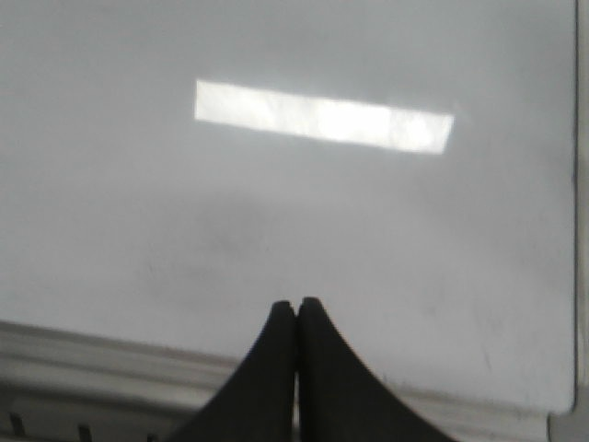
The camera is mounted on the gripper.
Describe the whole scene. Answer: A smooth, pale grey-white flat surface fills most of the view, with a bright patch of reflected light near the top. A greyish ridged edge runs along the bottom, and the dark gripper tips point up in front of it. The picture is rather blurry.
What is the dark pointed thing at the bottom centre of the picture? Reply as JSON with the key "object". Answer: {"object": "gripper fingers"}
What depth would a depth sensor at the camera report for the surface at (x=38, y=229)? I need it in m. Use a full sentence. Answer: The surface at (x=38, y=229) sits 0.178 m from the camera.
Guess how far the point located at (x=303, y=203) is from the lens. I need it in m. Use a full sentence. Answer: The distance from the camera to the point located at (x=303, y=203) is 0.190 m.
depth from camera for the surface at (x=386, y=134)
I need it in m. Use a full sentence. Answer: The range from the camera to the surface at (x=386, y=134) is 0.201 m.
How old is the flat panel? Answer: Can't tell from the photo.
